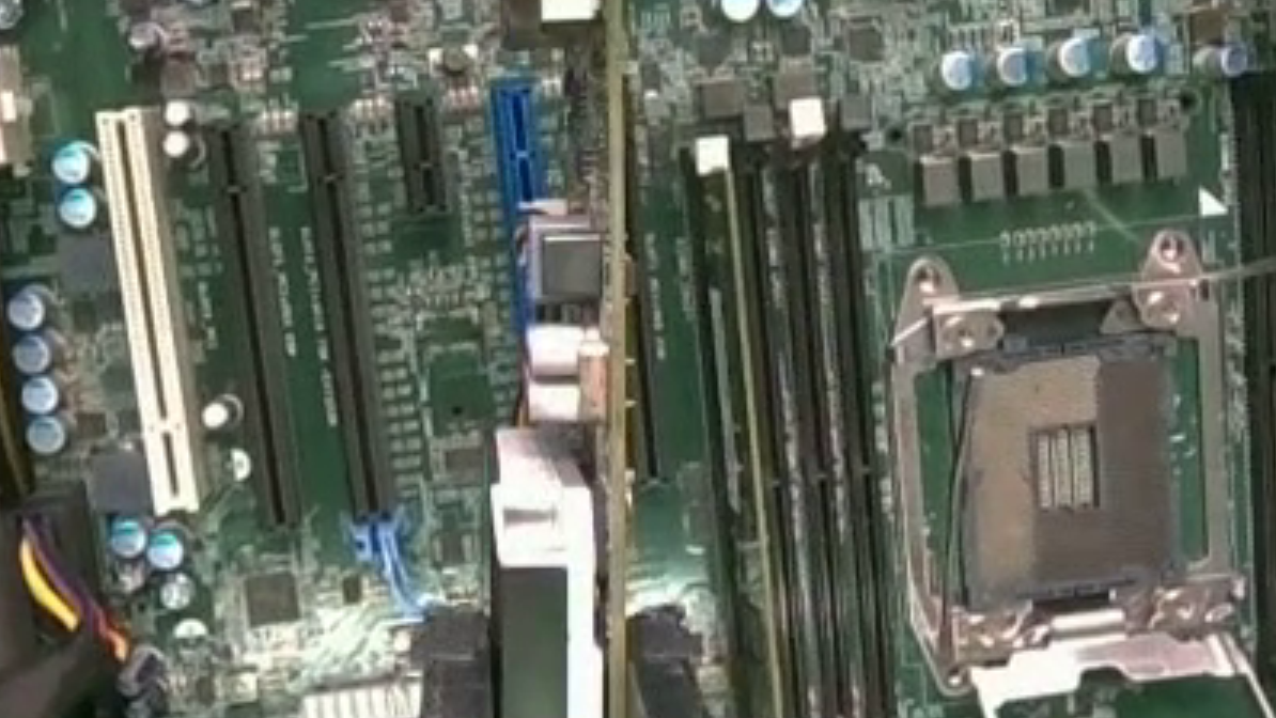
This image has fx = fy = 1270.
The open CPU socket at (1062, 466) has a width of 7.8 cm.
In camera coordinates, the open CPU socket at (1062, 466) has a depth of 28.9 cm.
